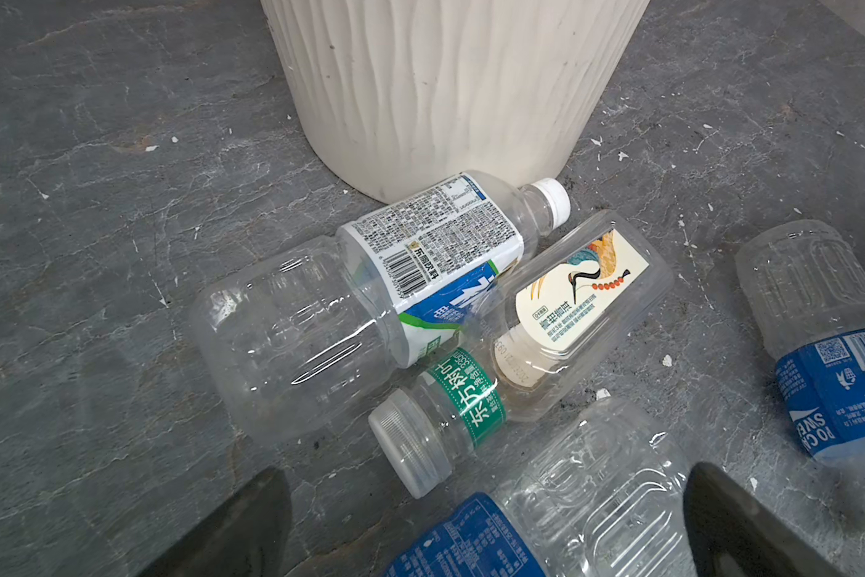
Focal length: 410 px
The blue-label bottle at (570,517) and the white-and-blue-label bottle at (430,248): which one is closer to the gripper's fingertips?
=> The blue-label bottle.
Keeping the cream-label bottle at (576,298) where it is, which way must the white-and-blue-label bottle at (430,248) be moved to reach it, right or left?
=> Right.
moving the gripper 0.2 m forward: do the fingertips end up past the cream-label bottle at (576,298)?
=> Yep.
To head to the blue-label bottle at (570,517), should the cream-label bottle at (576,298) move down or up in the image?
=> Down.
